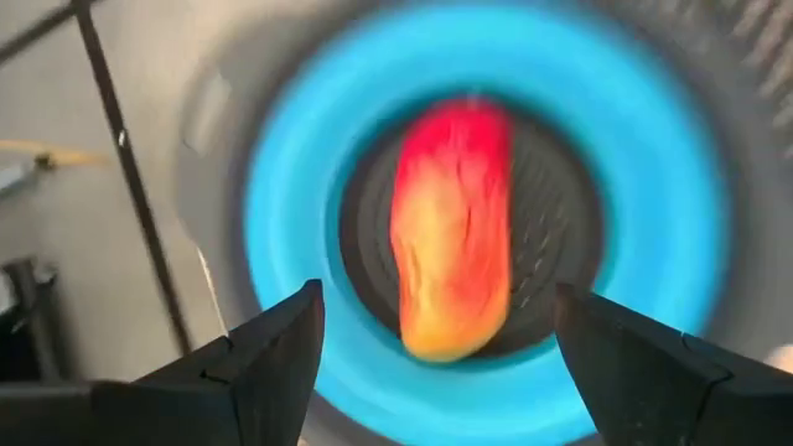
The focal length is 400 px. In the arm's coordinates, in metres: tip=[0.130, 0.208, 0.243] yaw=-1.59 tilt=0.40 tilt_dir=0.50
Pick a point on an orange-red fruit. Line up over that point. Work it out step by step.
Orange-red fruit: at (452, 229)
Going straight down, the gripper lands at: (455, 269)
Gap right in the image ≈ -0.001 m
Gap up in the image ≈ 0.018 m
Image right, in the arm's axes = (cos(yaw), sin(yaw)) = (cos(-1.59), sin(-1.59)) = (-0.019, -1.000)
Image up, in the arm's axes = (-sin(yaw), cos(yaw)) = (1.000, -0.019)
Move = gap right · image right + gap up · image up = -0.001 · (-0.019, -1.000) + 0.018 · (1.000, -0.019) = (0.018, 0.001) m
Target = tip + move = (0.130, 0.208) + (0.018, 0.001) = (0.148, 0.209) m
Length of the move = √(0.018² + 0.001²) = 0.018 m
Lined up before the move (within 0.02 m)? 0.018 < 0.02, so yes
